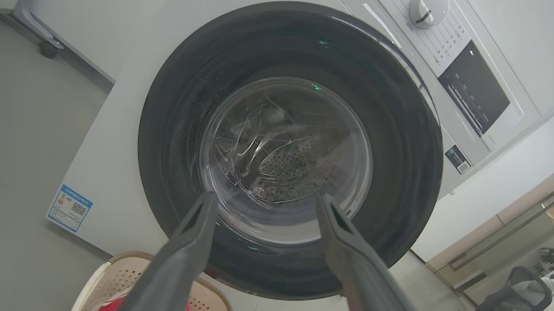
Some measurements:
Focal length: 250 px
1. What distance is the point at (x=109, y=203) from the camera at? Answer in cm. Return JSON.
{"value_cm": 45.3}
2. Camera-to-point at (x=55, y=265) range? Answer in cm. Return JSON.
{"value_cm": 47.8}
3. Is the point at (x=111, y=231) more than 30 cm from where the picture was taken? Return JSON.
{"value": true}
